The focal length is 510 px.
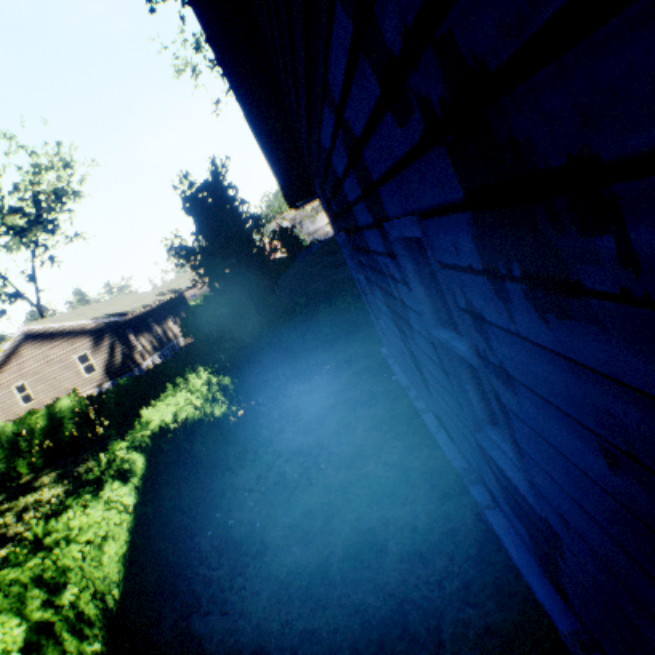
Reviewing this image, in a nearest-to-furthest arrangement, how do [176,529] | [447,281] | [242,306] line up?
1. [447,281]
2. [176,529]
3. [242,306]

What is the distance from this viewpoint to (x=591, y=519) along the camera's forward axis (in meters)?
1.90

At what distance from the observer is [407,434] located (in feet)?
29.3

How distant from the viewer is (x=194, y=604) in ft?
20.9

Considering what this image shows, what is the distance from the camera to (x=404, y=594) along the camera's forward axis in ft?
17.5

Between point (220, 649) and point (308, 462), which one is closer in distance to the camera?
point (220, 649)

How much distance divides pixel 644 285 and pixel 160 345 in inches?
1571

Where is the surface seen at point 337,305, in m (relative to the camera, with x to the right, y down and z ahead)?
(0.24, -0.78, 18.68)

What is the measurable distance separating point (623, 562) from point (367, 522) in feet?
17.7

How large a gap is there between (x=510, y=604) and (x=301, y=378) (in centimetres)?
1111

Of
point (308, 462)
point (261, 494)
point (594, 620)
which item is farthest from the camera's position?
point (308, 462)

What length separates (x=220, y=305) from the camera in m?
20.2

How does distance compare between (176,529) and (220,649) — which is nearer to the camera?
(220,649)

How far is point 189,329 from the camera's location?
65.9 ft

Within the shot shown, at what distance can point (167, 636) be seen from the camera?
19.9 feet

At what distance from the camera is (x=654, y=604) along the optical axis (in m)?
1.66

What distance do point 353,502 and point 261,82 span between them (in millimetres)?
6061

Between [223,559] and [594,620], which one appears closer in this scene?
[594,620]

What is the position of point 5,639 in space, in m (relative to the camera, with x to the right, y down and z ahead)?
(-2.93, 2.85, 4.20)

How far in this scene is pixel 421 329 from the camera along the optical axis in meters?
3.96

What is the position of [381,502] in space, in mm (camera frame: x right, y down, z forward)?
(714, 2427, 7190)

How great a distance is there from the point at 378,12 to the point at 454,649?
4.78 metres

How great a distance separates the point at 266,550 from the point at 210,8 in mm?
6778
